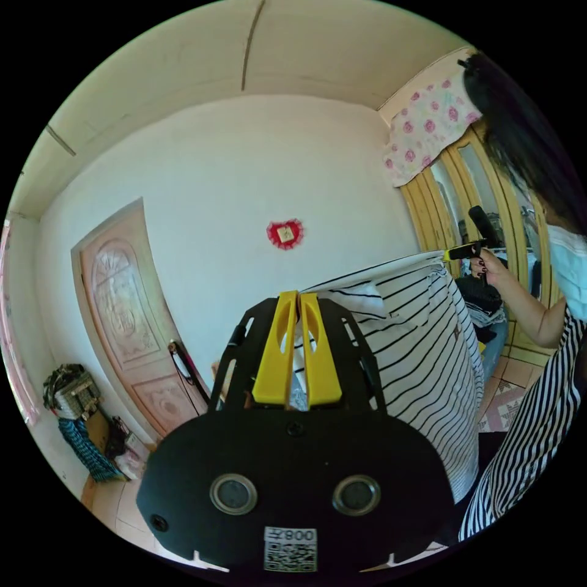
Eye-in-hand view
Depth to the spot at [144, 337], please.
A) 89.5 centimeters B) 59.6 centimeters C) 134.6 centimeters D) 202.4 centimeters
C

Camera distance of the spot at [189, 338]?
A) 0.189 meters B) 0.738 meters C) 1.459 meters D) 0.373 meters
C

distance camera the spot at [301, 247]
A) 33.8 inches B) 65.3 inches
B

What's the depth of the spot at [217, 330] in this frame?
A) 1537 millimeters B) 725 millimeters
A

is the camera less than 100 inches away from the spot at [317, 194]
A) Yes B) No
A

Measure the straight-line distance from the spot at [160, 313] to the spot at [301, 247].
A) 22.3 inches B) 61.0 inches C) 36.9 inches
B

